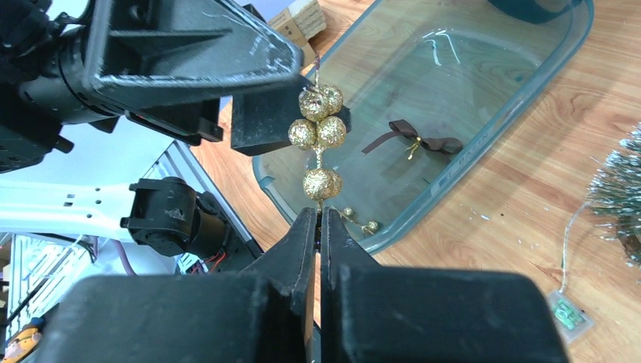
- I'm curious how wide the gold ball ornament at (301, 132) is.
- 0.5 inches
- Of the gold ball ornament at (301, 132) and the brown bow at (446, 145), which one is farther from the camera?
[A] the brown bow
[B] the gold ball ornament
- A
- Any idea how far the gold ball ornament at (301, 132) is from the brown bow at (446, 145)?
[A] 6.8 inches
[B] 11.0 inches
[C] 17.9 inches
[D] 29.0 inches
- B
